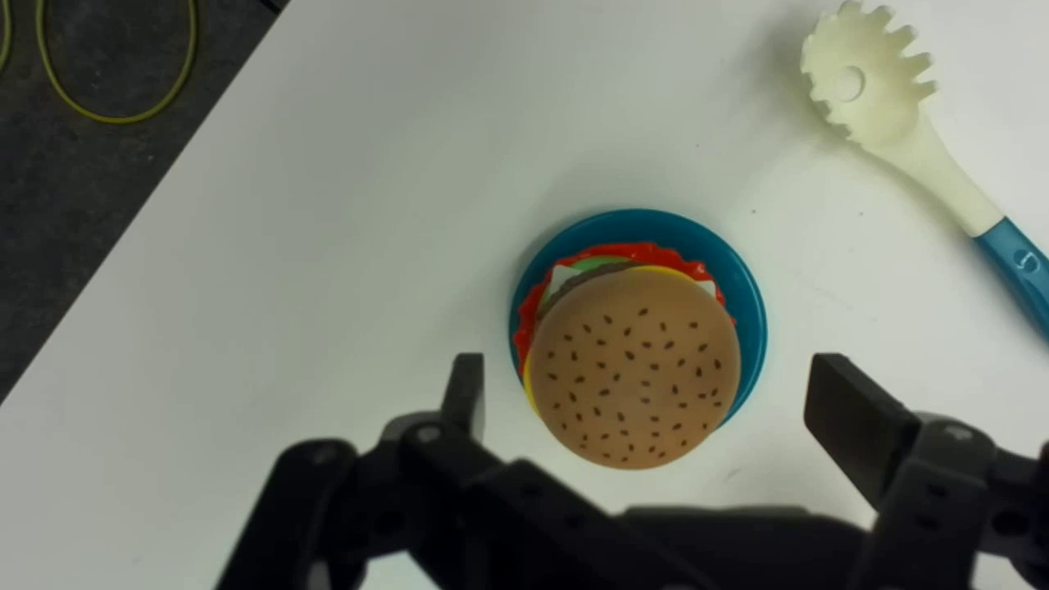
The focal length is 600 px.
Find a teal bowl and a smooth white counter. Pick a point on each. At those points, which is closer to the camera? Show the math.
Teal bowl: pixel (730, 264), depth ≈ 22.4 cm
Smooth white counter: pixel (393, 206), depth ≈ 25.1 cm
Depths: 22.4 < 25.1
Answer: teal bowl
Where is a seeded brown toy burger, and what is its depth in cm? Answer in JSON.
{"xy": [634, 368], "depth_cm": 18.2}
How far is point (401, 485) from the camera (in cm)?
11.2
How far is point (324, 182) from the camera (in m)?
0.25
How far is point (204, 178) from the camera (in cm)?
26.0
